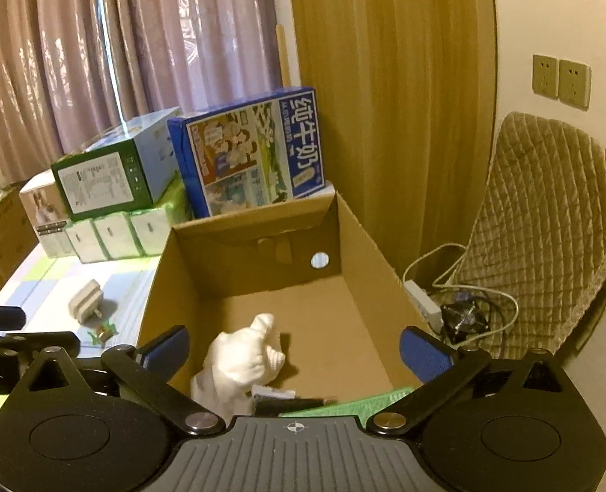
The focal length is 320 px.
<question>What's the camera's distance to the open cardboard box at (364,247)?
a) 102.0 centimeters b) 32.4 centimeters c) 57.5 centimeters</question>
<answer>b</answer>
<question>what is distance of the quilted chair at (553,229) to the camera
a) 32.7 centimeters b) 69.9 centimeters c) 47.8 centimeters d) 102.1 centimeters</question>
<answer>c</answer>
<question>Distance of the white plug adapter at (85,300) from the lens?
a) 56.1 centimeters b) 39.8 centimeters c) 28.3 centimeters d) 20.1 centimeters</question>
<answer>b</answer>
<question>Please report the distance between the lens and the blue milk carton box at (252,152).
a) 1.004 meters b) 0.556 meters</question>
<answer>b</answer>
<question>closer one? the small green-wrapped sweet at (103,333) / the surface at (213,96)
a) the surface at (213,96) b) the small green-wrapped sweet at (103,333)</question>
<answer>b</answer>
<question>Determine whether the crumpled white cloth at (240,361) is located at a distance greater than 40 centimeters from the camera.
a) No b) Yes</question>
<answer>a</answer>
